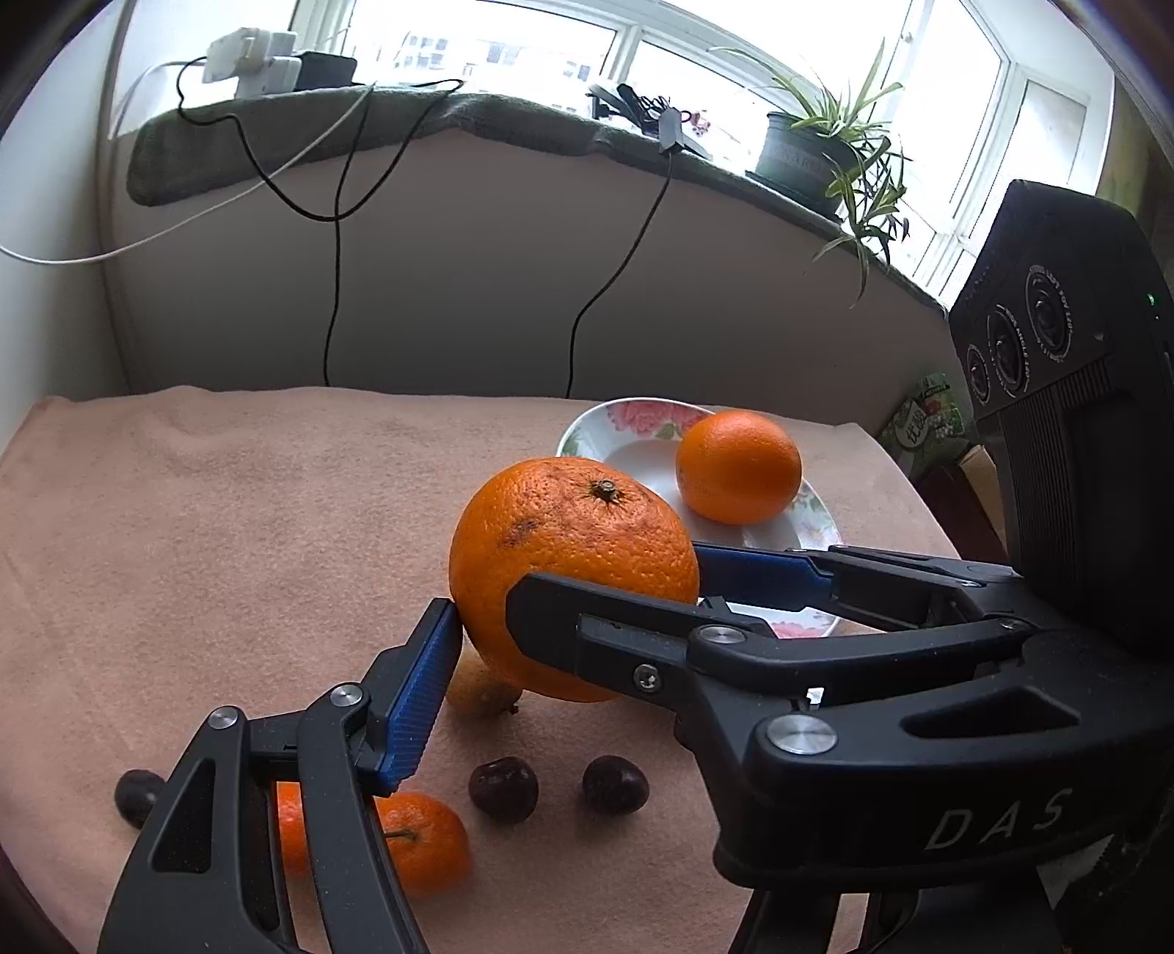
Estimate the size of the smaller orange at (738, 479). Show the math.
True span ≈ 6.3 cm
Edge pixels: (738, 410), (738, 524)
Span in the image = 524 - 410 = 114 px
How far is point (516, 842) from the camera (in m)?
0.122
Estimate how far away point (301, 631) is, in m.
0.153
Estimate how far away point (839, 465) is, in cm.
37.0
